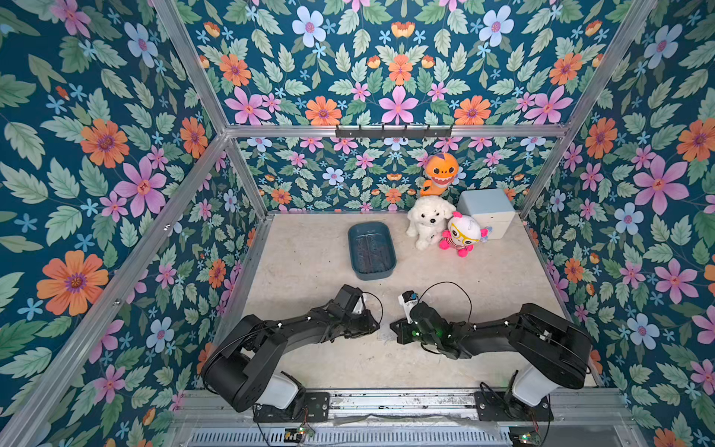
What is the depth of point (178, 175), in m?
0.772
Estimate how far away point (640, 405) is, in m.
0.721
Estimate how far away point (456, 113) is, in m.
0.921
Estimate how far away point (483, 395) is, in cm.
76.4
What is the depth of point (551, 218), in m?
1.080
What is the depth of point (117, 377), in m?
0.592
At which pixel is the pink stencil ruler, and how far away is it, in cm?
(367, 248), 109.4 cm
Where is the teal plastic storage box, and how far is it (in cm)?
(371, 245), 111.9 cm
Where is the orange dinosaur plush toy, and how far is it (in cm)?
(442, 169), 98.3 cm
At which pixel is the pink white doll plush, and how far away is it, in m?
(463, 232), 0.965 m
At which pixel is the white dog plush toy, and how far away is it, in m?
(428, 215), 0.981 m
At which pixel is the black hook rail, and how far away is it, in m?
(402, 131), 0.930 m
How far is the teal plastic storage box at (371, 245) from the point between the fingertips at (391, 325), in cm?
34.9
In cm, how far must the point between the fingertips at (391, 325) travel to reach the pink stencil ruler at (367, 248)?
32.9
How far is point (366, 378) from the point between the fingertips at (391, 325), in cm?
17.2
